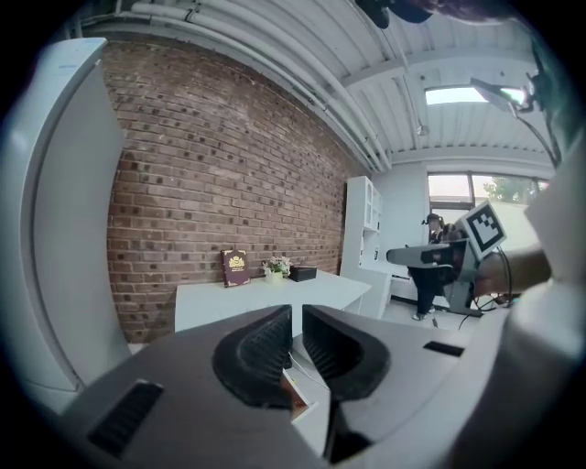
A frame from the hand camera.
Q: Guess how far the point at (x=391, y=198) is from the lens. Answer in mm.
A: Maybe 2375 mm.
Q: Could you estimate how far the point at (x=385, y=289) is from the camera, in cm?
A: It's about 141.0 cm away.
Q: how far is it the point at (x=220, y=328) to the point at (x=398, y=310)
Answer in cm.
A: Estimated: 269.0 cm.
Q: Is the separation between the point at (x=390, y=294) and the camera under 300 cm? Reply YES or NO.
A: YES
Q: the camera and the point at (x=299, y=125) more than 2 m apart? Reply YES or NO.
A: NO
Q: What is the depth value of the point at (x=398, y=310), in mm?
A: Roughly 1751 mm.
